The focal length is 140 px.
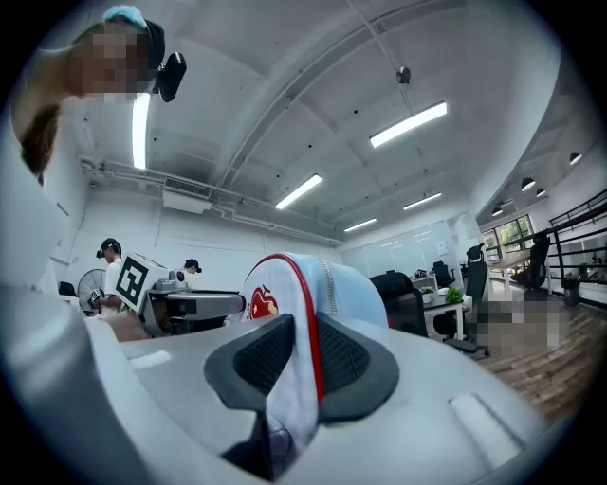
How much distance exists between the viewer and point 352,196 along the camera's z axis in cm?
223.8

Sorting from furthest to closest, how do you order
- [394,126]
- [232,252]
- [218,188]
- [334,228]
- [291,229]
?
1. [334,228]
2. [291,229]
3. [232,252]
4. [218,188]
5. [394,126]

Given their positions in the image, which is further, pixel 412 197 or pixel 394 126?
pixel 412 197

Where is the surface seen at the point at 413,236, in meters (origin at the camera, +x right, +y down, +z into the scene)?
(1.968, -0.120, 2.280)

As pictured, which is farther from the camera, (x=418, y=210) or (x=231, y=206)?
(x=418, y=210)

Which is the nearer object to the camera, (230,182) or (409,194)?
(230,182)

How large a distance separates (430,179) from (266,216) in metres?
2.667

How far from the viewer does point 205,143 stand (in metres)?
0.944

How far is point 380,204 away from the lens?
2511 millimetres

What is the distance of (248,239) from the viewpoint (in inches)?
76.22

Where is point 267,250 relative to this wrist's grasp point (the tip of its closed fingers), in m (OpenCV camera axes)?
(-0.576, 0.064, 1.991)

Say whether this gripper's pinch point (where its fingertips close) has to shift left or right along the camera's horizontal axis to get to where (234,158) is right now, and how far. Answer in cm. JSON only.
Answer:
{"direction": "left", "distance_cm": 61.9}

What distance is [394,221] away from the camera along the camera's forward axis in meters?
2.533

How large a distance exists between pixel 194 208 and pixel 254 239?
897mm

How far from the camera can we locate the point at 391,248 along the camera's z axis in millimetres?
2517

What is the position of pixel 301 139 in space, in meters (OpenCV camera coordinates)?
(-0.051, -0.957, 1.150)

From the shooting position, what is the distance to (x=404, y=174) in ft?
5.819

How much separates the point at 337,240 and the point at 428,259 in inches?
69.54

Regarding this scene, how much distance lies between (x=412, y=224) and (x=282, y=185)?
7.843ft

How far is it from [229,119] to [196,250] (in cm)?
140.7

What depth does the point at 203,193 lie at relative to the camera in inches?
48.96

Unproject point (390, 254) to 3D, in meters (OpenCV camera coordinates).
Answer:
(1.612, 0.223, 2.514)

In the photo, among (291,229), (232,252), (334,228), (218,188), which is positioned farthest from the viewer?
(334,228)

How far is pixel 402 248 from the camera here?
7.810 feet

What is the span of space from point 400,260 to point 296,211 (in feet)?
6.956

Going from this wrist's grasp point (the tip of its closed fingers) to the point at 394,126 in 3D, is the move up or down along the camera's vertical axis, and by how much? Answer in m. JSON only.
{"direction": "up", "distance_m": 0.782}

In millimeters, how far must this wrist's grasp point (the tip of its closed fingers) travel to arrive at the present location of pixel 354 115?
1474
